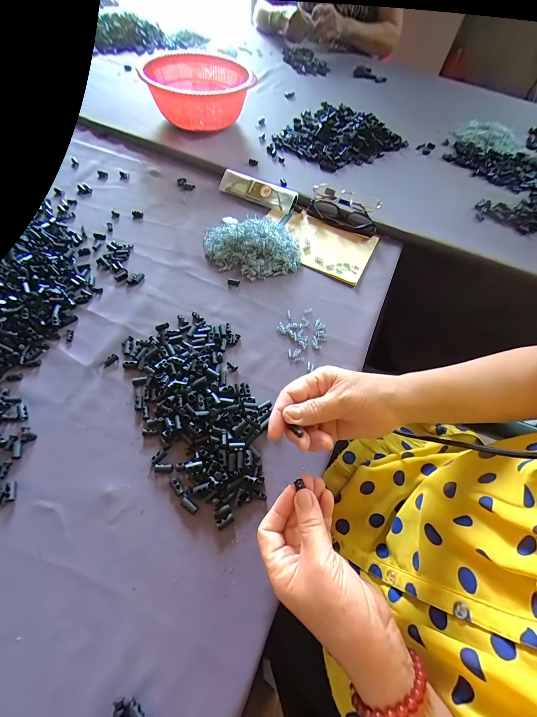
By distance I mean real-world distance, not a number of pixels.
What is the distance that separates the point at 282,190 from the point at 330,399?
467mm

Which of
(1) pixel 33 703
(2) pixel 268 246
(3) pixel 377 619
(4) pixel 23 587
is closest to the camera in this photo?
(3) pixel 377 619

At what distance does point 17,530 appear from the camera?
293 mm

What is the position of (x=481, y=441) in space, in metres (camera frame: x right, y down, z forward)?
(0.302, 0.117, 0.420)

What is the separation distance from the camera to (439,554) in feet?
0.959

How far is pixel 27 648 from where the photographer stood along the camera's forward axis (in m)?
0.253

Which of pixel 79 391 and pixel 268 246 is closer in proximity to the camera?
pixel 79 391

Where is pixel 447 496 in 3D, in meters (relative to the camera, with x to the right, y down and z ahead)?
(0.198, 0.153, 0.329)

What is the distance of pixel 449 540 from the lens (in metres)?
0.291

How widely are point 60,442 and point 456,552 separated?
16.80 inches

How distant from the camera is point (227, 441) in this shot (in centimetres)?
33.2

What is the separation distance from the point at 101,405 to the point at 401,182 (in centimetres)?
78.9

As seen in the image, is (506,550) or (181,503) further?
(181,503)

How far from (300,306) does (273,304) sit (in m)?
0.043

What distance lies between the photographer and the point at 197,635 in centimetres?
26.1

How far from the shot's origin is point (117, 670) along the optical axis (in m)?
0.247

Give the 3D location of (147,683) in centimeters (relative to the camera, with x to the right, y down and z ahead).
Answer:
(-10.0, 26.8, 24.4)

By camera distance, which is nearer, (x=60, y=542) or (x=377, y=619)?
(x=377, y=619)

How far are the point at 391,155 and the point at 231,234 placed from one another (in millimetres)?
502

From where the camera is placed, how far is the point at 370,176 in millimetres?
687

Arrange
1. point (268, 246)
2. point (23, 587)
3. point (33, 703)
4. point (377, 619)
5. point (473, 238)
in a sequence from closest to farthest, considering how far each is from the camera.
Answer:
point (377, 619)
point (33, 703)
point (23, 587)
point (268, 246)
point (473, 238)

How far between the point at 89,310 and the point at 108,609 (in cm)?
35.7

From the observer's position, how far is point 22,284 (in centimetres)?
40.6
